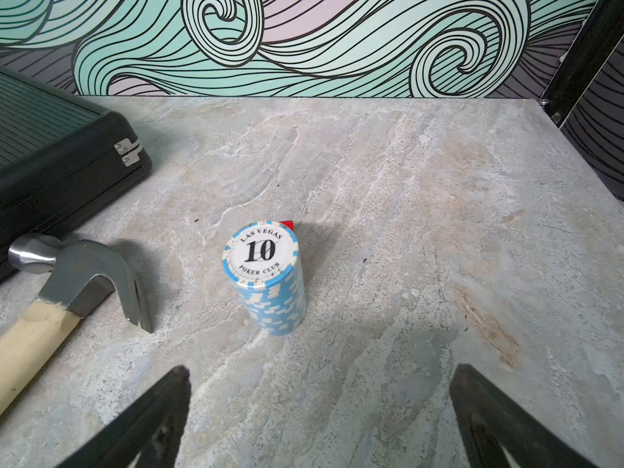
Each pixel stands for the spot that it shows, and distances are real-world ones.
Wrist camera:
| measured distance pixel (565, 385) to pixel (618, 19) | 41.3 centimeters |
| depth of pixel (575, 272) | 20.8 centimeters |
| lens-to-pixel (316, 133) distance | 33.6 centimeters |
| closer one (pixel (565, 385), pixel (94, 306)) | pixel (565, 385) |
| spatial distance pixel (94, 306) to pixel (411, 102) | 43.5 centimeters |
